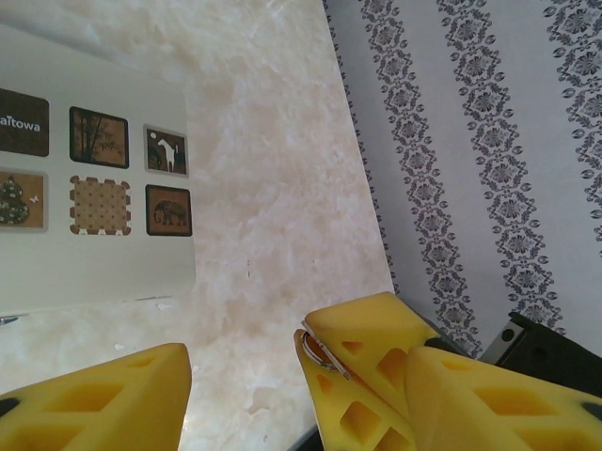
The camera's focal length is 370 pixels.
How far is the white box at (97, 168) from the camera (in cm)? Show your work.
True size ≈ 17.6 cm
Opposite edges: (97, 56), (97, 303)
Size in the image = 303 - 56 = 247 px
Depth = focal length × true size / size in the image = 370 × 17.6 / 247 = 26.4 cm
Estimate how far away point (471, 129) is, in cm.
61.8
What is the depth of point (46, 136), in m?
0.233
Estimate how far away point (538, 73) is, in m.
0.547
